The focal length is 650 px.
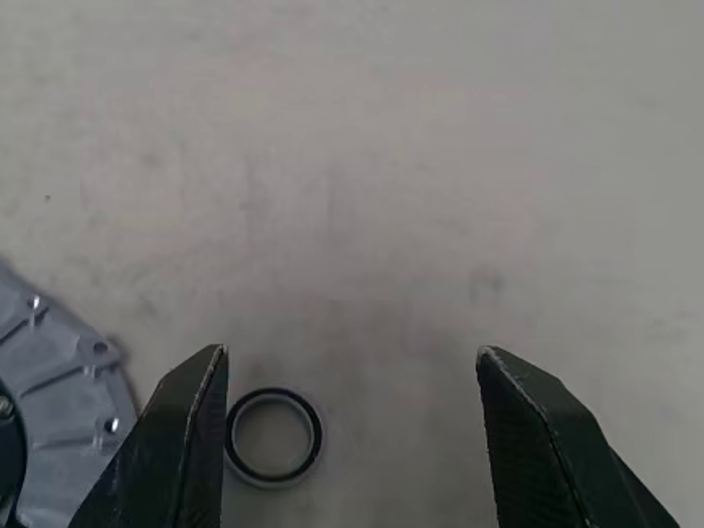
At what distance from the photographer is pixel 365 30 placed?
0.632 feet

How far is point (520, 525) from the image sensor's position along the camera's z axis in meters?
0.083

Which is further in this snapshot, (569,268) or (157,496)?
(569,268)

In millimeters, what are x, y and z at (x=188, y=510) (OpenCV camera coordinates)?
(-17, 26, 66)

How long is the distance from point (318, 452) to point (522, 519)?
4.5 cm

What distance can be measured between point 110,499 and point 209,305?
70mm

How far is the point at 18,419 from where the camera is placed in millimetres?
105

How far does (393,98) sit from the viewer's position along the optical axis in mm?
180

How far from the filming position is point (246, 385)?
0.406ft

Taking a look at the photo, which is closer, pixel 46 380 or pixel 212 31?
pixel 46 380

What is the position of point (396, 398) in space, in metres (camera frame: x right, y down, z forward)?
(0.009, 0.027, 0.128)

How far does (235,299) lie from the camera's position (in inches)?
5.29

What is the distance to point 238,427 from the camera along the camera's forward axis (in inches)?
4.69

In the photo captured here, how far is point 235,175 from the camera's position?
152mm

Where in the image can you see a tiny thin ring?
(272, 435)

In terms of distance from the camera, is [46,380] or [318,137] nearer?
[46,380]

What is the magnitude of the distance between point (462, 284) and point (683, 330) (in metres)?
0.052

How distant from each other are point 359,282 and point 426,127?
0.179 ft
